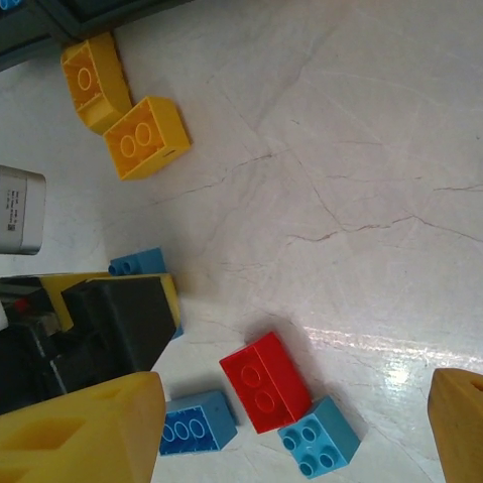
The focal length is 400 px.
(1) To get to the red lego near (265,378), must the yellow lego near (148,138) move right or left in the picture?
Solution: right
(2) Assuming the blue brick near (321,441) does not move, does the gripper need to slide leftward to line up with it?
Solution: no
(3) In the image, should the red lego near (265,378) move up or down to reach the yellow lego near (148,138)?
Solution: up
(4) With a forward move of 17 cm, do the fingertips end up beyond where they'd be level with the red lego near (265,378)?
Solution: yes
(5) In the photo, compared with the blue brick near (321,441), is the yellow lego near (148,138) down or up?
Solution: up
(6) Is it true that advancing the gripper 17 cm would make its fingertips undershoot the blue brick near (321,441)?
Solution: no
